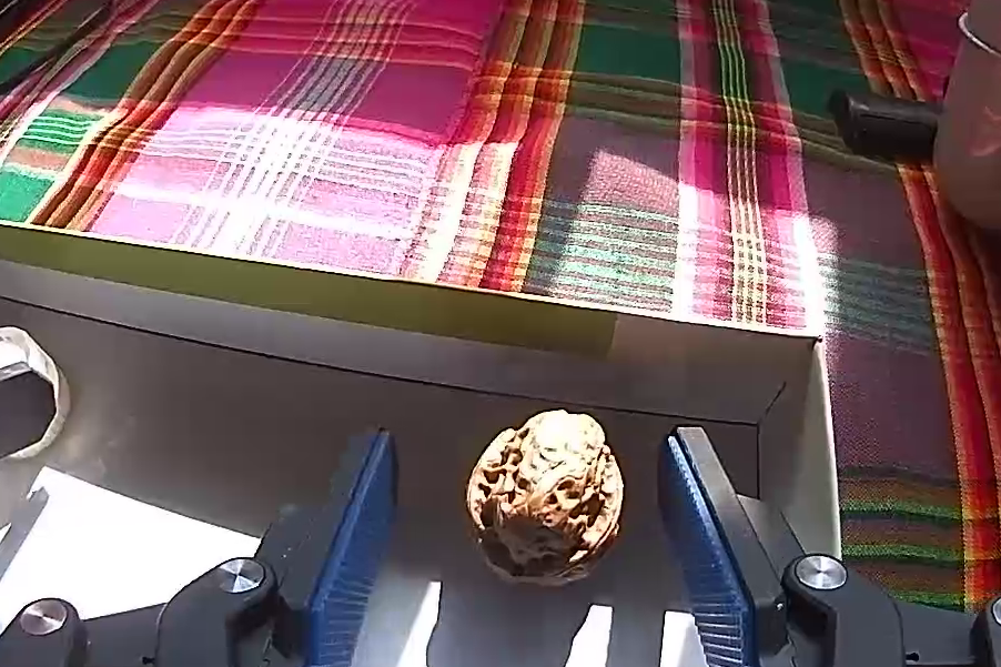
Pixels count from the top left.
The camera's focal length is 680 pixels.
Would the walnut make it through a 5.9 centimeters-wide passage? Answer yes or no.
yes
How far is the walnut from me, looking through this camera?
10 centimeters
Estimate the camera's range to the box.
13 centimeters
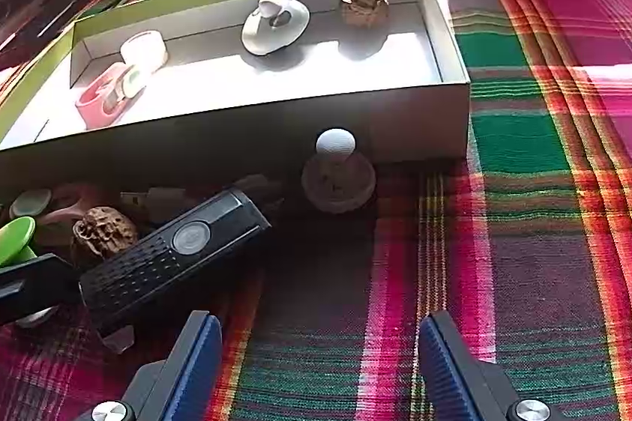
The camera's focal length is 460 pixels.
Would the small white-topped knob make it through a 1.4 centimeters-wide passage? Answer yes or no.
no
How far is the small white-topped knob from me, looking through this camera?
16 centimeters
